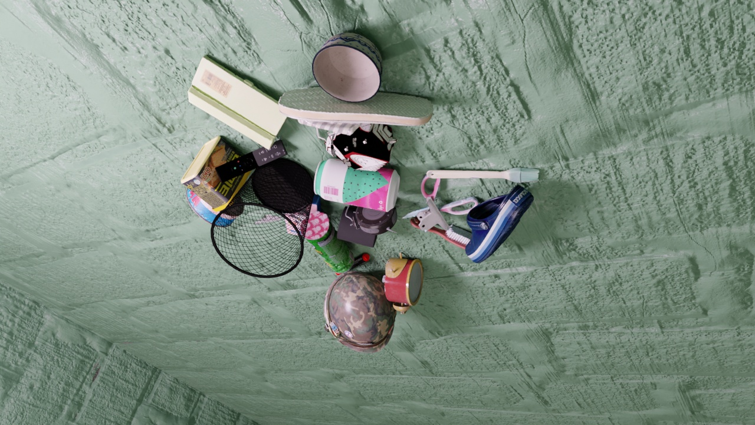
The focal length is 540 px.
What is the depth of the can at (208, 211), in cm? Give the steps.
Edges: (186, 192), (234, 221)
True size across the view ≈ 13.2 cm
Size in the image = sqrt((234 - 186)^2 + (221 - 192)^2) = 56 px
Distance from the camera = focal length * true size / size in the image = 540 * 13.2 / 56 = 127.3 cm
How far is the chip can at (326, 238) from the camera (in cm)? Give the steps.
Edges: (310, 213), (349, 270)
True size across the view ≈ 16.9 cm
Size in the image = sqrt((349 - 310)^2 + (270 - 213)^2) = 69 px
Distance from the camera = focal length * true size / size in the image = 540 * 16.9 / 69 = 132.3 cm
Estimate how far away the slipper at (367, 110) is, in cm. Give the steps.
Edges: (278, 101), (432, 113)
True size across the view ≈ 27.0 cm
Size in the image = sqrt((432 - 278)^2 + (113 - 101)^2) = 154 px
Distance from the camera = focal length * true size / size in the image = 540 * 27.0 / 154 = 94.7 cm
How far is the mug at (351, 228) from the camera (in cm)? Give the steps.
Edges: (338, 226), (377, 235)
True size across the view ≈ 9.4 cm
Size in the image = sqrt((377 - 338)^2 + (235 - 226)^2) = 40 px
Distance from the camera = focal length * true size / size in the image = 540 * 9.4 / 40 = 126.9 cm
